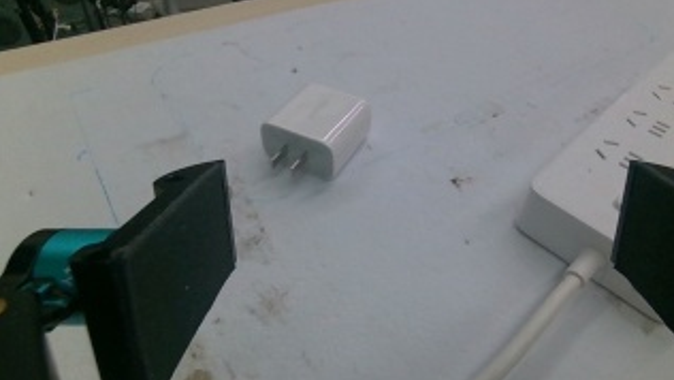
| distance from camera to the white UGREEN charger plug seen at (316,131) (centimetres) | 25.3 |
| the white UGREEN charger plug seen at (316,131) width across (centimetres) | 5.3 |
